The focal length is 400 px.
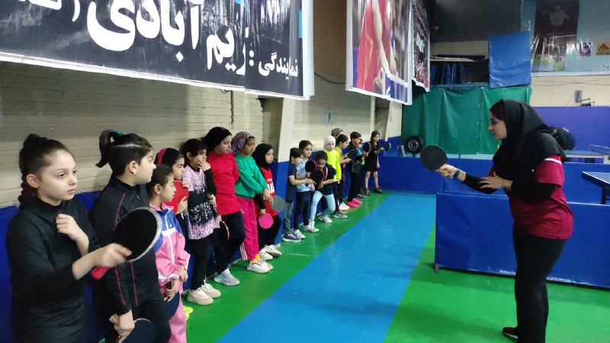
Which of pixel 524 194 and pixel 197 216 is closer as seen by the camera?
pixel 524 194

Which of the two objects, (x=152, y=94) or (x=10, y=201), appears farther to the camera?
(x=152, y=94)

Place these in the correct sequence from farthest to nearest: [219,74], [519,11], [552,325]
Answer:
[519,11] → [552,325] → [219,74]

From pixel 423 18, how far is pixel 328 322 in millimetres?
10491

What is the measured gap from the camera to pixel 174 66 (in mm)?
2533

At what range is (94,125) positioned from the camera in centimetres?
314

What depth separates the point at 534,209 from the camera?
2740 mm

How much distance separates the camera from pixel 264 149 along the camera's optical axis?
4.91 metres

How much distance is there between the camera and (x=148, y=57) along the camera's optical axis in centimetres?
233

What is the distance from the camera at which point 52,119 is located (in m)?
2.82

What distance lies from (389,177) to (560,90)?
7728mm

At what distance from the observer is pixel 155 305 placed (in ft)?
7.79

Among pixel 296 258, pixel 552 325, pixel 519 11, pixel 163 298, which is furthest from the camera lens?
pixel 519 11

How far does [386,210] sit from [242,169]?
4199mm

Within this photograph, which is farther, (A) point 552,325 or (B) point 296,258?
(B) point 296,258

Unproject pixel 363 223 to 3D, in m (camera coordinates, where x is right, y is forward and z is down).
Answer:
(1.00, 6.93, 0.90)

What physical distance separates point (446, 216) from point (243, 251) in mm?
2388

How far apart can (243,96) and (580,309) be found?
4.22m

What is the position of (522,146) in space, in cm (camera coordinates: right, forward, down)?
(148, 274, -17)

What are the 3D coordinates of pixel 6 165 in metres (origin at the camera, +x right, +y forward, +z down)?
(-1.90, 2.56, -0.04)

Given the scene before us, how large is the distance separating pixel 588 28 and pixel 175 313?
15157 mm

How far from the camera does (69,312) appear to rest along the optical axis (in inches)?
71.5

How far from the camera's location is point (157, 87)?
12.4ft
